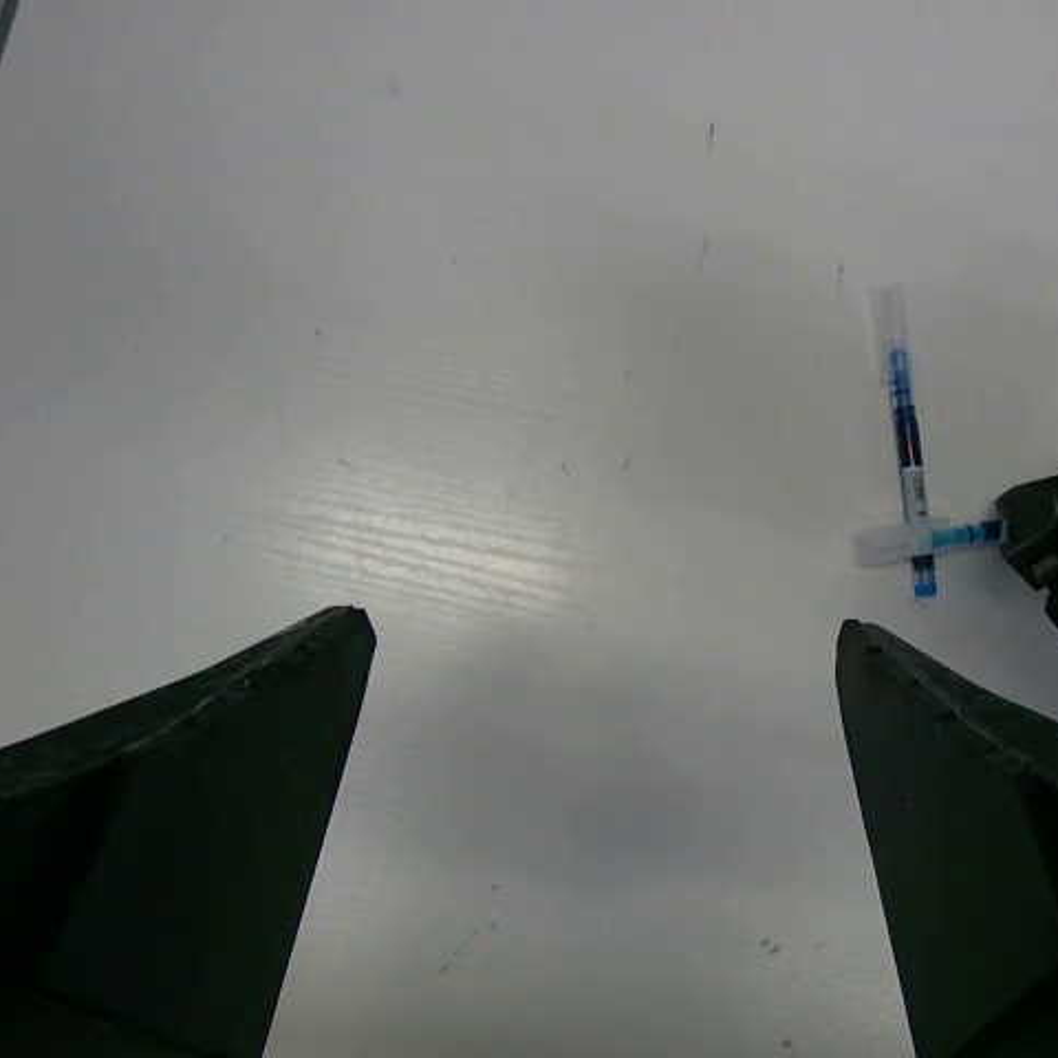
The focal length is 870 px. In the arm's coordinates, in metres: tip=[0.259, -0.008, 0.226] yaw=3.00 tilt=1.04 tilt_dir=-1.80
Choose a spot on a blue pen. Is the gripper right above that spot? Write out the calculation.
Blue pen: at (893, 358)
Spot straight below the gripper: (538, 651)
Error right in the image ~ 0.156 m
Error up in the image ~ 0.133 m
Image right, in the arm's axes = (cos(yaw), sin(yaw)) = (cos(3.00), sin(3.00)) = (-0.990, 0.141)
Image up, in the arm's axes = (-sin(yaw), cos(yaw)) = (-0.141, -0.990)
Move = error right * image right + error up * image up = 0.156 * (-0.990, 0.141) + 0.133 * (-0.141, -0.990) = (-0.173, -0.110) m
Target = tip + move = (0.259, -0.008) + (-0.173, -0.110) = (0.086, -0.118) m
Length of the move = sqrt((-0.173)**2 + (-0.110)**2) = 0.205 m
Lined up (within 0.02 m)? 0.205 >= 0.02, so no
